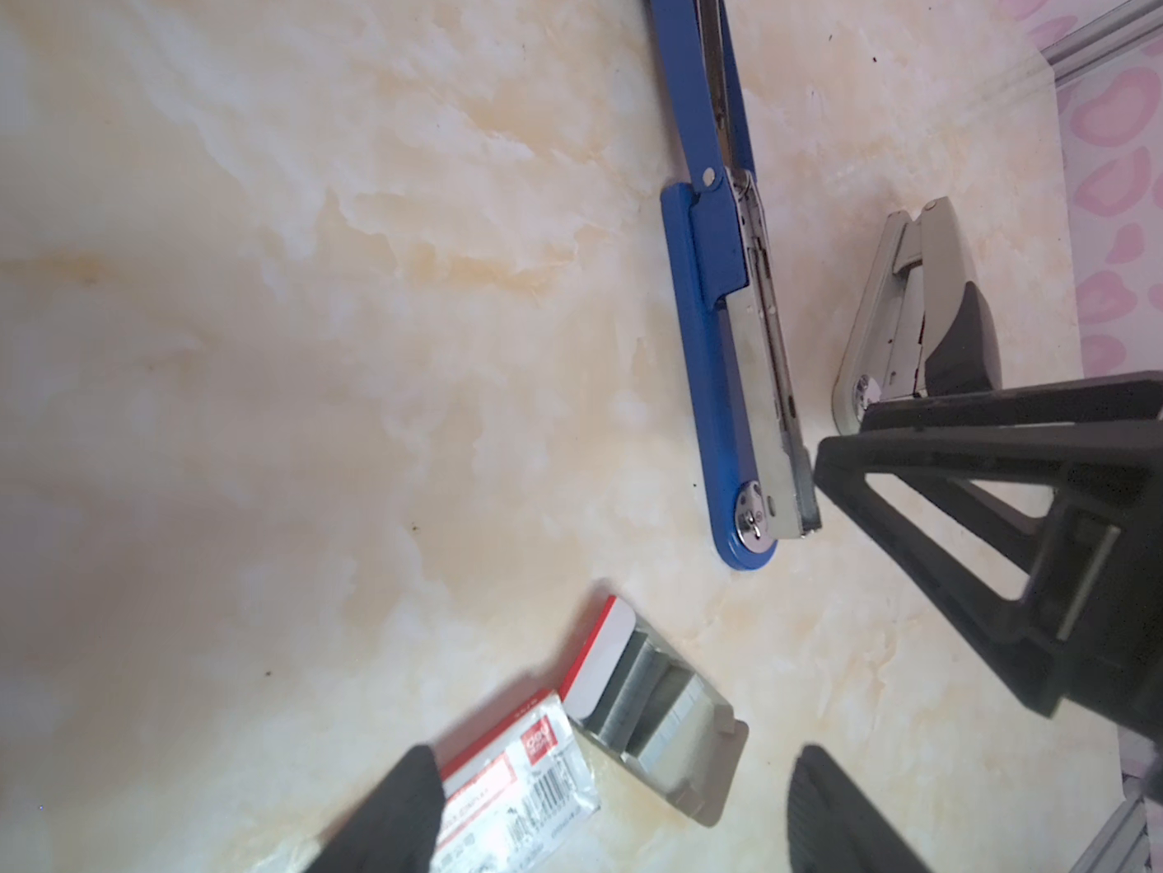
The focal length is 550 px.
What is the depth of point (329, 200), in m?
0.153
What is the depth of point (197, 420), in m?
0.131
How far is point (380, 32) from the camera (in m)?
0.165
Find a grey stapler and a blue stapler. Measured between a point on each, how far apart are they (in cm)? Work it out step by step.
Grey stapler: pixel (921, 349), depth ≈ 27.9 cm
Blue stapler: pixel (740, 381), depth ≈ 22.1 cm
Difference across the image ≈ 10.8 cm
Depth difference = 27.9 - 22.1 = 5.8 cm
Straight-line distance = √(difference across the image² + depth difference²) = √(10.8² + 5.8²) = 12.3 cm
